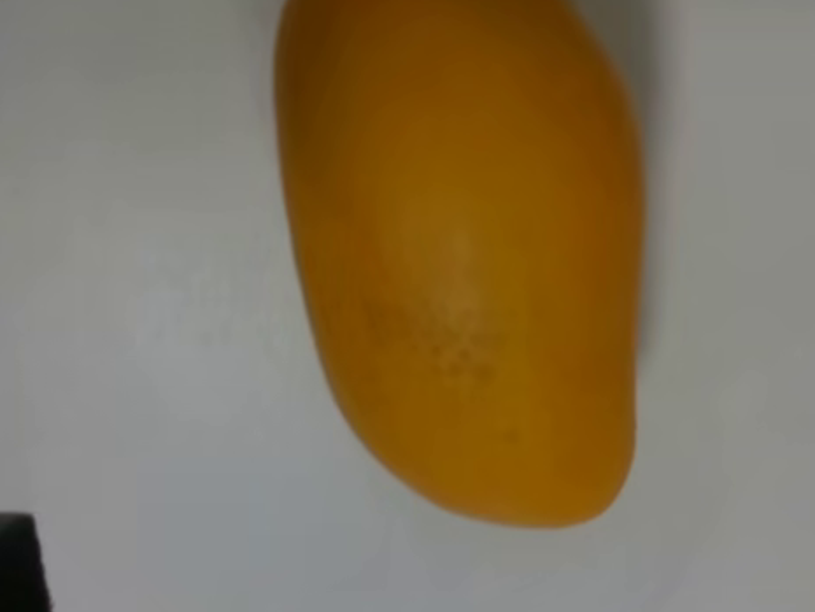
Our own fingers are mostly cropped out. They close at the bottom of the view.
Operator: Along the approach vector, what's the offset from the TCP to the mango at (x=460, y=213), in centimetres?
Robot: roughly 6.1 centimetres
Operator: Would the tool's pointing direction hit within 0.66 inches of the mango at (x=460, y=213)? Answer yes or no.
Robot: no
